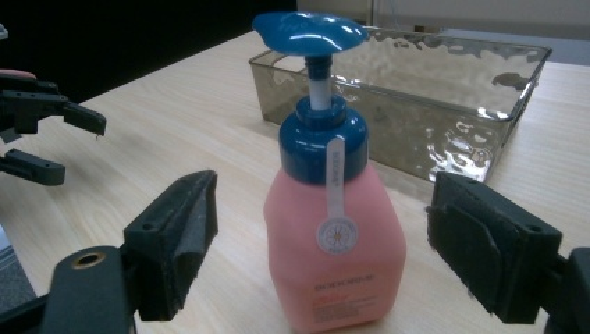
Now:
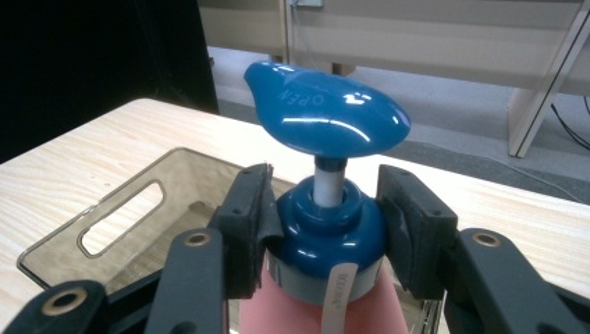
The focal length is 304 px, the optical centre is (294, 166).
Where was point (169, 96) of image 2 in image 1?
hidden
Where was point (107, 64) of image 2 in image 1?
[216, 21]
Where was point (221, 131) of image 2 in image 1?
hidden
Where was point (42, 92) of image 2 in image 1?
[170, 40]
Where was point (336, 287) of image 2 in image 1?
moved
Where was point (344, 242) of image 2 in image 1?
moved
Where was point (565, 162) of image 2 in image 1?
out of view
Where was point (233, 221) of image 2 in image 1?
on the gripper
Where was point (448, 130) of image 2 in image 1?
hidden
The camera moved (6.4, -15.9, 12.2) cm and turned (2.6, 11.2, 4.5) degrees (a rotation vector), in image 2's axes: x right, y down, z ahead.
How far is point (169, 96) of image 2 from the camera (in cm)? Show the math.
In image 1: hidden, so can't triangulate
Depth ≈ 144.3 cm
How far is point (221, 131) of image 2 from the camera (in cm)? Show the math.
In image 1: hidden, so can't triangulate
Depth ≈ 47.6 cm
